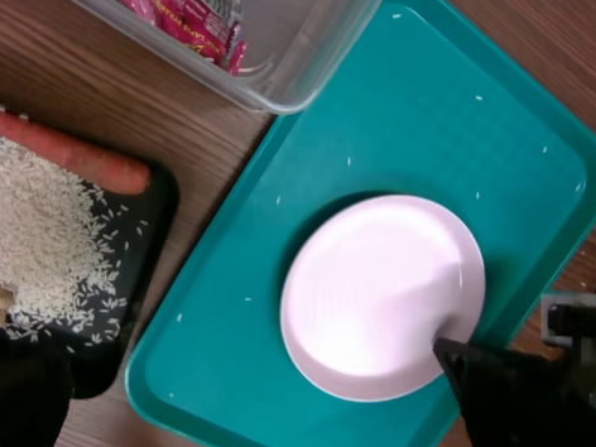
After exchanging the two side halves of this picture, would the left half contain the carrot? Answer: No
Assuming x increases rightward, does the carrot have a smaller x-coordinate than the image's centre pixel? Answer: Yes
